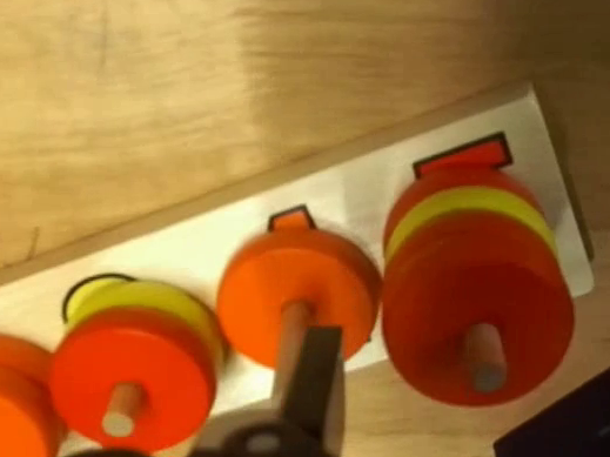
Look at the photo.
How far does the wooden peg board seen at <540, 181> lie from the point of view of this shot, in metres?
0.197 m
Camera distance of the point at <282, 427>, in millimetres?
119 mm
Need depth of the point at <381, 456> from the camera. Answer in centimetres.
25.5 cm
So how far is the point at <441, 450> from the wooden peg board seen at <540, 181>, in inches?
3.8 in
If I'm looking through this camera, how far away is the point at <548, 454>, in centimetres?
22.9 cm
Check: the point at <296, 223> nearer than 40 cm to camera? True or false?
true
